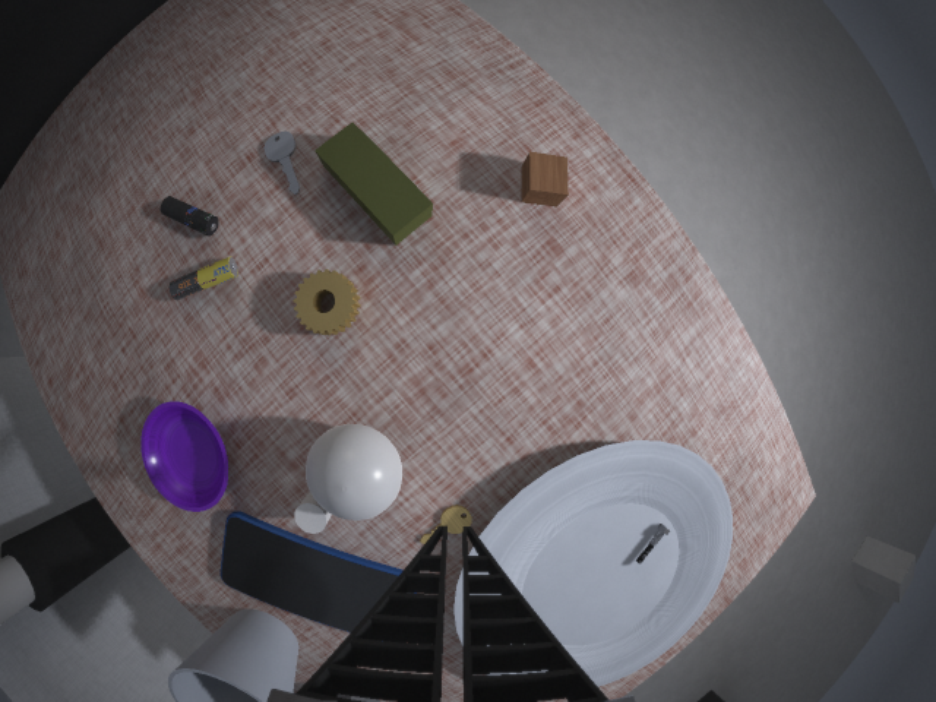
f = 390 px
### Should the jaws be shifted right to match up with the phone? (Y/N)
N

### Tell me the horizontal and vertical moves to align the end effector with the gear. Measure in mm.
Left: 83 mm; up: 85 mm

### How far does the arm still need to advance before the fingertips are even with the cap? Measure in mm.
Approx. 54 mm

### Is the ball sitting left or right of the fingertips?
Left

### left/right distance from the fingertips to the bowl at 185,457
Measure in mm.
Left: 190 mm

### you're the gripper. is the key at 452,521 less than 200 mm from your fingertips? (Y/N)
Y

